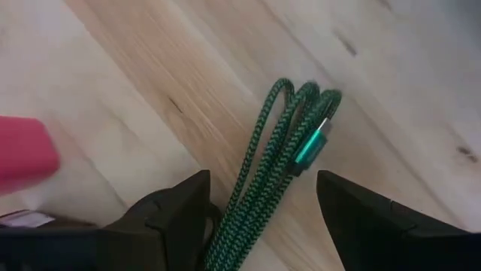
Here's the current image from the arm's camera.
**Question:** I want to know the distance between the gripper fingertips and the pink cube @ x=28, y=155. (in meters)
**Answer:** 0.112 m.

